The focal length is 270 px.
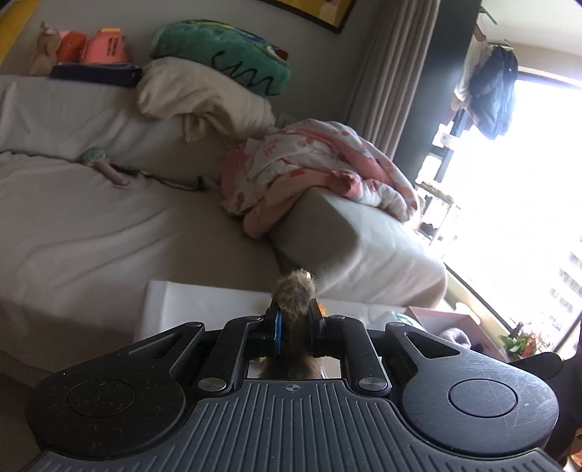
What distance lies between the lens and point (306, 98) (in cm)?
101.7

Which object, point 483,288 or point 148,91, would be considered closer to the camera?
point 148,91

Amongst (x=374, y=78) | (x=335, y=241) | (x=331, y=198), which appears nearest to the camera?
(x=335, y=241)

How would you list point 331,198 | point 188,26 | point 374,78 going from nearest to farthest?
point 331,198
point 188,26
point 374,78

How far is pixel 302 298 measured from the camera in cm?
12.0

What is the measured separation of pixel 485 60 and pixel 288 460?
7.317 feet

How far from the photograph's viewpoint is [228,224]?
2.263 ft

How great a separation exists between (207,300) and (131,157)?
644mm

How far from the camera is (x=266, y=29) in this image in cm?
83.6

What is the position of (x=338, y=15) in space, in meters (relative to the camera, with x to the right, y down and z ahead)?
(0.204, -0.969, 0.864)

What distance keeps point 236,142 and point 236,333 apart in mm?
796

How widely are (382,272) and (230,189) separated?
19.85 inches

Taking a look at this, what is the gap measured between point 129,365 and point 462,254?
2701mm

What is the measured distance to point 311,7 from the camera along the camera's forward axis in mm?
824

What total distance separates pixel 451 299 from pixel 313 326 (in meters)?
2.416

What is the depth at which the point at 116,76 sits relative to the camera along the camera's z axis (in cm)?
59.8

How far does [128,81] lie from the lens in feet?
2.037

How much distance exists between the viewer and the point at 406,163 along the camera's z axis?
98.4 cm

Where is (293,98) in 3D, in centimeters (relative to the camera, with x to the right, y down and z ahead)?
(0.6, -57.4, 100.1)

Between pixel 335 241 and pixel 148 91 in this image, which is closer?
pixel 335 241

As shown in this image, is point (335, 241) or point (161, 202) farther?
point (161, 202)

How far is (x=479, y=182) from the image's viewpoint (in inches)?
81.66

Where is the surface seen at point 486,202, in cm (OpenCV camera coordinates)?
(177.7, -34.3, 200.4)
